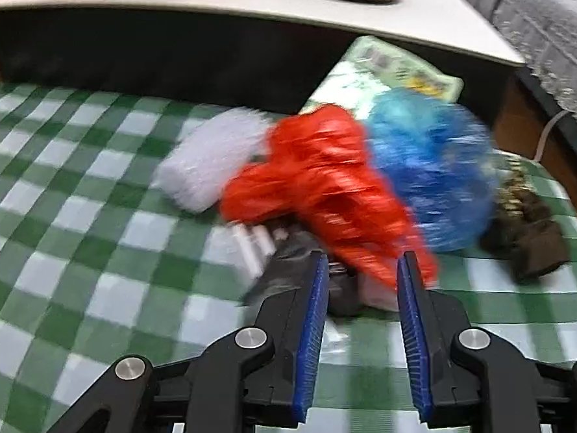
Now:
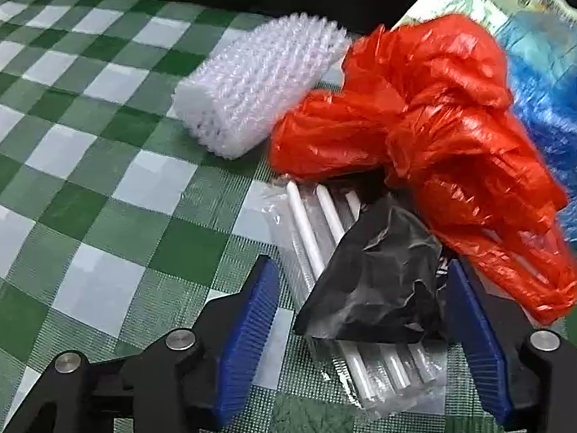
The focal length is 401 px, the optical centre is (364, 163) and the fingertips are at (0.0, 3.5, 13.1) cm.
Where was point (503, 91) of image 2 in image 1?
[360, 152]
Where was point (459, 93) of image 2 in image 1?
[328, 158]
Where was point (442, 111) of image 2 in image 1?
[318, 170]
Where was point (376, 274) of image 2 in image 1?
[285, 273]
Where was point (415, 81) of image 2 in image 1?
[304, 153]
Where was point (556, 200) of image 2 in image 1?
[405, 217]
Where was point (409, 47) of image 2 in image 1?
[299, 131]
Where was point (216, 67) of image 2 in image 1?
[182, 151]
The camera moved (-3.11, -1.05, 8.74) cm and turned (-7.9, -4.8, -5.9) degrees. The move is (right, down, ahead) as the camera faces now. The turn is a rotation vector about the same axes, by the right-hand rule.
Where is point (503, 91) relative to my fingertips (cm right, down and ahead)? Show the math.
Same point in image 1: (360, 152)
Lens distortion: too large to triangulate
Estimated depth ≈ 13.3 cm
Right of the camera ≈ 4.9 cm
Down from the camera ≈ -2.5 cm
From the fingertips = (right, down, depth) − fingertips = (4.9, -2.5, 13.3) − (0.0, 3.5, 13.1) = (4.9, -6.0, 0.2) cm
Would closing now pinch that exact spot? no
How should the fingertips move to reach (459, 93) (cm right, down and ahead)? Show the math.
Same point in image 1: (328, 158)
Lens distortion: small
Without the rotation = (328, 158) rotated by (7.9, 4.8, 5.9) degrees = (365, 100)
Parallax in x = 365 − 459 = -94 px
Pixels from centre = 365 − 364 = 1 px
Depth = (focal length × move right − pixels from centre × move ahead) ÷ parallax = (401 × (-3.11) − 1 × 8.74) ÷ (-94) = (-1247.11 − 8.74) ÷ (-94) = -1255.85 ÷ (-94) = 13.4 cm
Right of the camera = (x − centre x) × depth ÷ focal length = (459 − 364) × 13.4 ÷ 401 = 3.2 cm
Down from the camera = (y − centre y) × depth ÷ focal length = (93 − 163) × 13.4 ÷ 401 = -2.3 cm
From the fingertips = (right, down, depth) − fingertips = (3.2, -2.3, 13.4) − (0.0, 3.5, 13.1) = (3.2, -5.8, 0.3) cm
Would closing now pinch that exact spot? no
